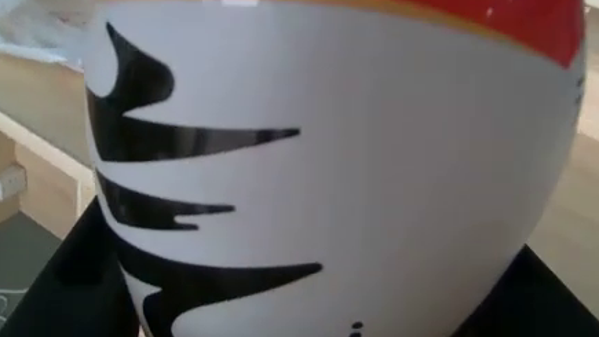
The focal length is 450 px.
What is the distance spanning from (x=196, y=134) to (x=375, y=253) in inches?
1.17

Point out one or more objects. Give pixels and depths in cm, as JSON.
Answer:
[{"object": "bottle", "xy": [339, 154], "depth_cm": 5.8}]

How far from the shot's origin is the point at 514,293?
0.08m

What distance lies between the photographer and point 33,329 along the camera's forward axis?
67 millimetres

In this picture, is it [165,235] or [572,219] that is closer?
[165,235]

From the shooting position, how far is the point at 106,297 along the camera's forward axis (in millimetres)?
74

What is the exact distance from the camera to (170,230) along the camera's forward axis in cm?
6.4

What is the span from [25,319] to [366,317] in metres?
0.05

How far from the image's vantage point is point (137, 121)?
0.197 feet

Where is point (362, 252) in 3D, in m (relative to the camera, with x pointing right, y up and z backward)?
(0.008, -0.012, -0.064)

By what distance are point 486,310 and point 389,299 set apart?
0.02 m

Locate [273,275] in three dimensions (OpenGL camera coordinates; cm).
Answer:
(-0.4, -1.5, -6.4)

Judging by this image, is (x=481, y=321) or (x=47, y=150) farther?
(x=47, y=150)

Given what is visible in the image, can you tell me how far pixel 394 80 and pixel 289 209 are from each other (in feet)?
0.07

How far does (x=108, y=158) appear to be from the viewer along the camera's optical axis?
66 mm

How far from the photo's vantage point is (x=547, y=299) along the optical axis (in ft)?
0.27

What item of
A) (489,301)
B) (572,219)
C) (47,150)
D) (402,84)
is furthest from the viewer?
(572,219)

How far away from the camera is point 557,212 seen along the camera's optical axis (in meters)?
0.46
